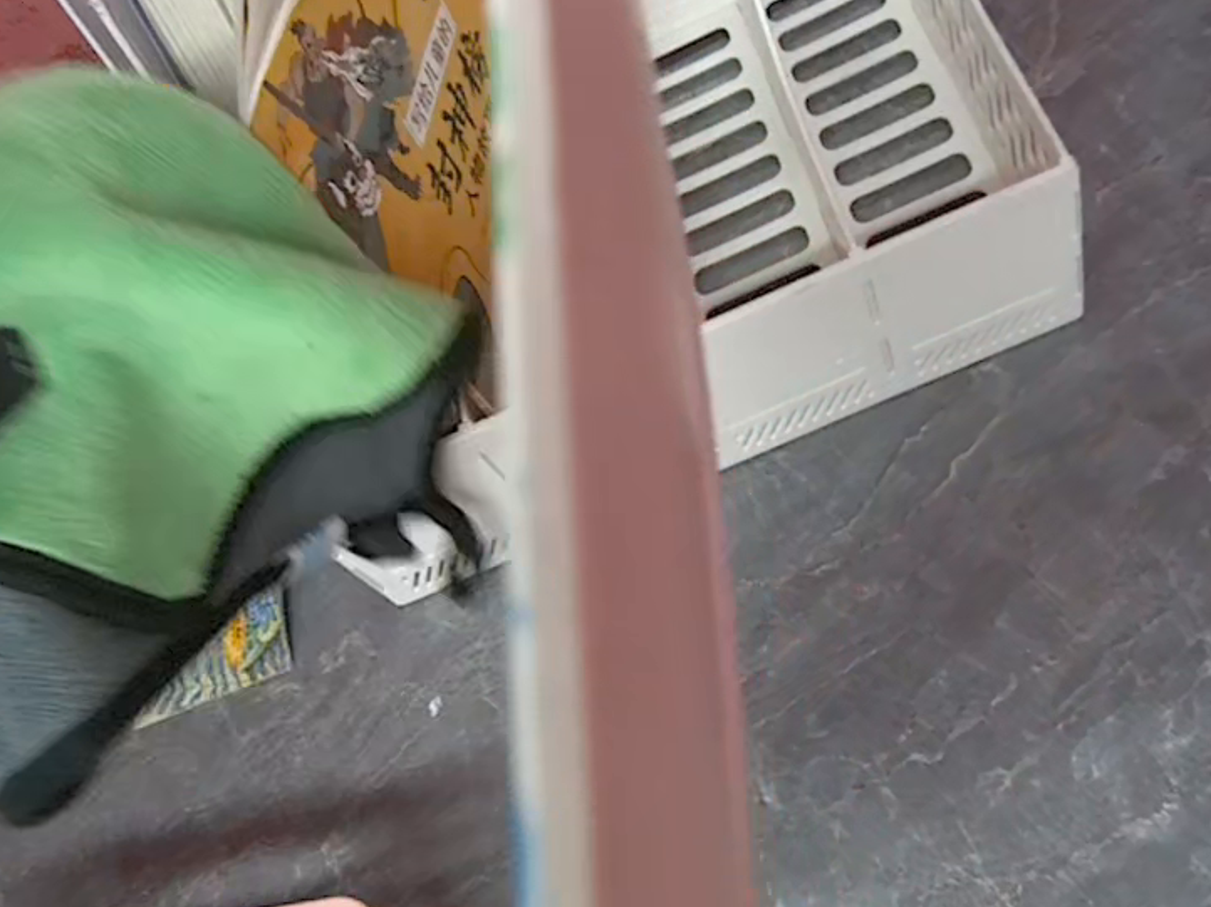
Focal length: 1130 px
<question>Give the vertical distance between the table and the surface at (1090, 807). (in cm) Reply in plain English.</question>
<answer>Its height is 0.0 cm.</answer>
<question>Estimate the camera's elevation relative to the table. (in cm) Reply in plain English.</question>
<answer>It's 41.8 cm up.</answer>
